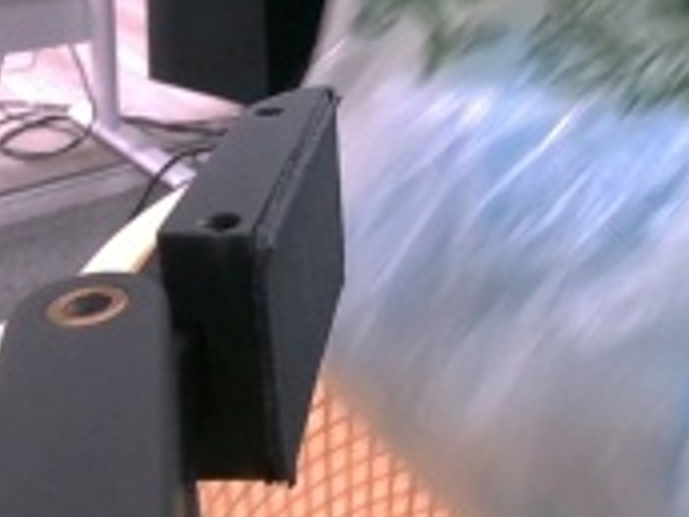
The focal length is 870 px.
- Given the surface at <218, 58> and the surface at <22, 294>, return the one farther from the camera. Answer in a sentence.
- That would be the surface at <218, 58>.
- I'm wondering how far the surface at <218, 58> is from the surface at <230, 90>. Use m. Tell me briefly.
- Roughly 0.08m in a straight line.
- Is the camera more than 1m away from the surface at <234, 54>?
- yep
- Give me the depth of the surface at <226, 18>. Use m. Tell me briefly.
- 2.03m from the camera.
